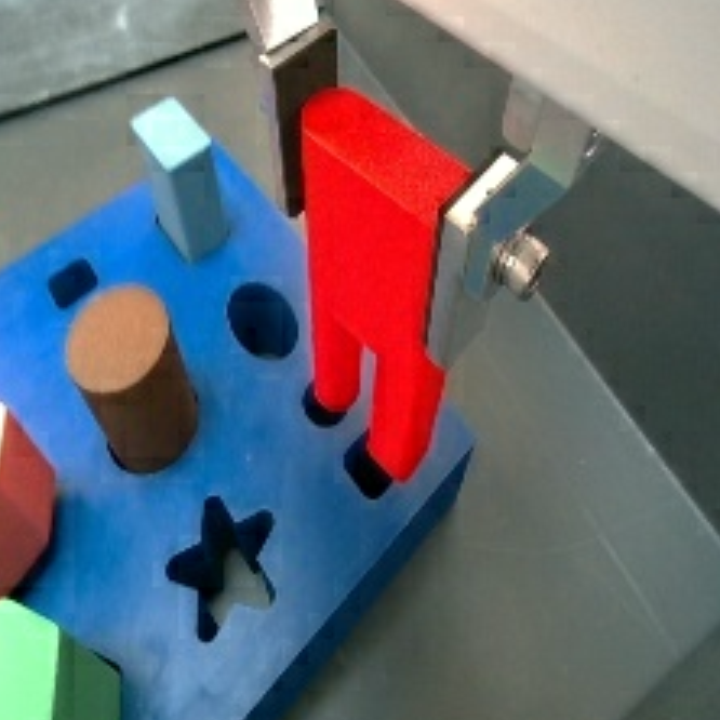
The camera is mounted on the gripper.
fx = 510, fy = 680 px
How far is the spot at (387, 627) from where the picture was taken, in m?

Approximately 0.247 m.

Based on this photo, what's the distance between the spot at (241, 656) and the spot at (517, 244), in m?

Approximately 0.156 m.

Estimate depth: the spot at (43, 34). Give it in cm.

Approximately 41.8 cm.

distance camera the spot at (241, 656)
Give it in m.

Approximately 0.194 m.

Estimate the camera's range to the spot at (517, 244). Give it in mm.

Approximately 111 mm.

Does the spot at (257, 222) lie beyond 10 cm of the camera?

Yes.

